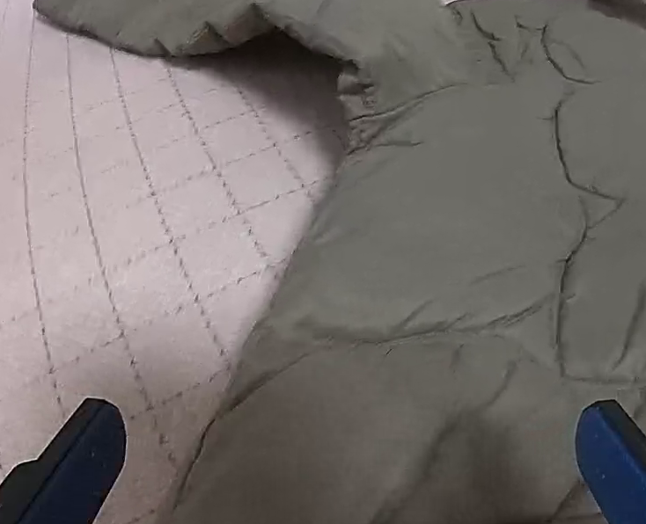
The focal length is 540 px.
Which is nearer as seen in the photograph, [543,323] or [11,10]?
[543,323]

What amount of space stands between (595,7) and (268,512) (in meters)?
0.415

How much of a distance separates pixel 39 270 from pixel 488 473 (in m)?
0.212

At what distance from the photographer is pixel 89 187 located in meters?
0.267

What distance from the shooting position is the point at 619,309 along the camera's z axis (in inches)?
6.91

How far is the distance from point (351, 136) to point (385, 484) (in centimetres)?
14.8

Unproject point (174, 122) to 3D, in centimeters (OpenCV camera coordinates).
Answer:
(-8.6, -8.0, 29.8)

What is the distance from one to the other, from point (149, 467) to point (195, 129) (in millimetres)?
188

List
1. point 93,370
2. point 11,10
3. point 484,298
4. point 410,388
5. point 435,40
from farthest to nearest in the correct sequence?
point 11,10
point 435,40
point 93,370
point 484,298
point 410,388

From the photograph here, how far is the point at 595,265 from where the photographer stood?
190mm

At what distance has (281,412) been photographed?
156 millimetres

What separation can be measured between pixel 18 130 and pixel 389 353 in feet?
0.938

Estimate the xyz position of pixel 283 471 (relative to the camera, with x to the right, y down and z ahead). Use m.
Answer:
(-0.012, 0.060, 0.146)

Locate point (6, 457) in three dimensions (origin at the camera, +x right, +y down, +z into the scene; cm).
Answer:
(-12.6, 7.7, 17.7)

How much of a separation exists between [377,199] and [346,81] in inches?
2.25

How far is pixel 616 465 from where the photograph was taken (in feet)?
0.281

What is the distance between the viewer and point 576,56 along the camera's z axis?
29.0 cm

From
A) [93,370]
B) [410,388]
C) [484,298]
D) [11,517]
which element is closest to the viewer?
[11,517]

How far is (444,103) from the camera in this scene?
23.0 centimetres

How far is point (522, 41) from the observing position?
0.304 metres

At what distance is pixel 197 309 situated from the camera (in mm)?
218

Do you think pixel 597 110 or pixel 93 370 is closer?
pixel 93 370

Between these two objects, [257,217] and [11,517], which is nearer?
[11,517]
